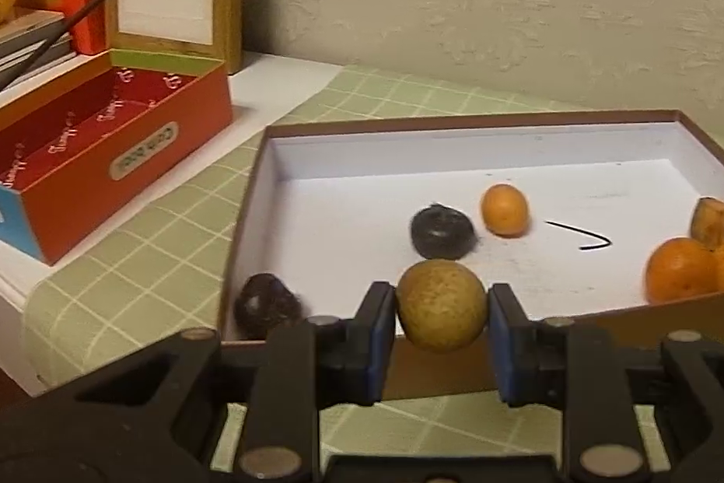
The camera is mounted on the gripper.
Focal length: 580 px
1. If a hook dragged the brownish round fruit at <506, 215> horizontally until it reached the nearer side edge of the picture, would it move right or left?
right
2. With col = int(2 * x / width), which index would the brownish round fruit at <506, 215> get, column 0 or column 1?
column 1
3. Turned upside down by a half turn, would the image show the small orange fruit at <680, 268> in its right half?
no
